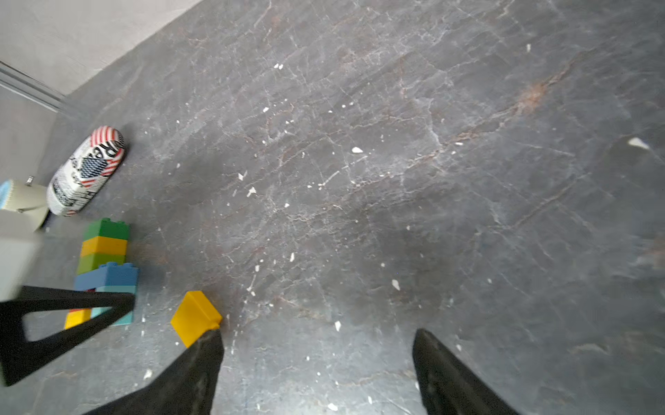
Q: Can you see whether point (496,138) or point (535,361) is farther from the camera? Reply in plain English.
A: Comparing how far point (496,138) and point (535,361) are from the camera, the farther is point (496,138).
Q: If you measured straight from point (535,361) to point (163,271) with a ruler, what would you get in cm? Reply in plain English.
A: distance from point (535,361) to point (163,271) is roughly 31.9cm
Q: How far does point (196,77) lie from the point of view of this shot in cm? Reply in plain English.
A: Seen from the camera, point (196,77) lies at a depth of 33.4cm.
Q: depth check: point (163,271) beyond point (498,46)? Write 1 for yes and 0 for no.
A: 1
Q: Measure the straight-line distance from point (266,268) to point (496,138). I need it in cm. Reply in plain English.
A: Point (266,268) and point (496,138) sit about 19.8cm from each other.
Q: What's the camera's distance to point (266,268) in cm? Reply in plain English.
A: Point (266,268) appears at a camera distance of 20.5cm.
